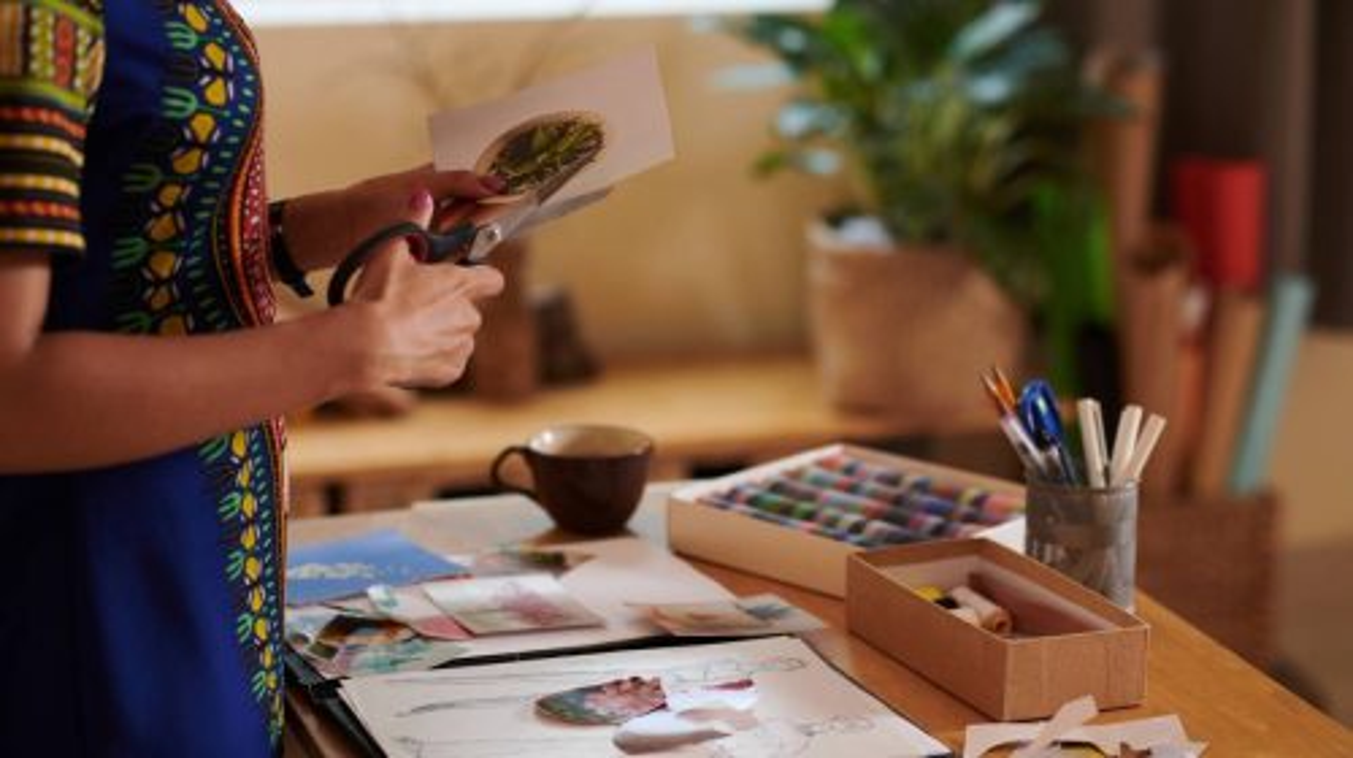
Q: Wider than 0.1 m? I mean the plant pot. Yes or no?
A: yes
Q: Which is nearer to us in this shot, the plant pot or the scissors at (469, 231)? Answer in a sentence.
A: The scissors are the nearer one.
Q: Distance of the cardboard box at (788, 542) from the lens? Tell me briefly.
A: Estimated at 2.41 m.
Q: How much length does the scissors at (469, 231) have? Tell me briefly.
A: Approximately 0.20 m.
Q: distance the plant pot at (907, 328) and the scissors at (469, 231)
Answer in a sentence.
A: They're about 1.71 m apart.
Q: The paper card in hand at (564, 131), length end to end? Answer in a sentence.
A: I make the paper card in hand at (564, 131) about 0.17 m.
